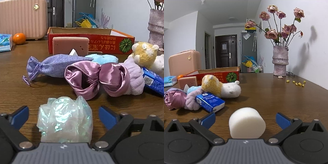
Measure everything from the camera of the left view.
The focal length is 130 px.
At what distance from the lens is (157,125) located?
0.281 ft

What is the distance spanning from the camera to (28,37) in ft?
1.92

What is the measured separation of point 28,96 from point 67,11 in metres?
4.81

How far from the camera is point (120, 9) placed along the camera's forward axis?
1576 millimetres

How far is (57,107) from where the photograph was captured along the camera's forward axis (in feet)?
0.41

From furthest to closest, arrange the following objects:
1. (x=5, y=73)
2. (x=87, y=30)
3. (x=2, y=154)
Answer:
(x=87, y=30) → (x=5, y=73) → (x=2, y=154)

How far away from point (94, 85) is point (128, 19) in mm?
1533

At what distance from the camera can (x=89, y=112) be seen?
136 millimetres

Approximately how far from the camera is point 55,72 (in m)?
0.24

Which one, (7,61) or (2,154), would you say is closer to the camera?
(2,154)

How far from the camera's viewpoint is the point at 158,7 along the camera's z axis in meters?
0.59

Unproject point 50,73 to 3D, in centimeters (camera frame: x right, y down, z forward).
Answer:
(-5.9, -1.6, 23.8)

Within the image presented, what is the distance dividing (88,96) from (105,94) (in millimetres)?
42

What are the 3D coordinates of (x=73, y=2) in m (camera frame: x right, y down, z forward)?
(-0.142, -1.868, 2.658)

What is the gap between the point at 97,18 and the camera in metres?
2.73

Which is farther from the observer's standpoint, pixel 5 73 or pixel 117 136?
pixel 5 73

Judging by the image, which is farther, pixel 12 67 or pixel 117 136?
pixel 12 67

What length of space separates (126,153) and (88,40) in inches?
12.57

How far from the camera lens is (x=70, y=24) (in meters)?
4.40

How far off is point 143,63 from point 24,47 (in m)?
0.45

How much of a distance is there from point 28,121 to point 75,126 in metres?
0.09

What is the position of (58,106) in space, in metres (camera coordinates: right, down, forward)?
(-0.022, 0.024, 0.123)

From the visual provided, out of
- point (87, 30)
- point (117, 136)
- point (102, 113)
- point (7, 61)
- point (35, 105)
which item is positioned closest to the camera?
point (117, 136)
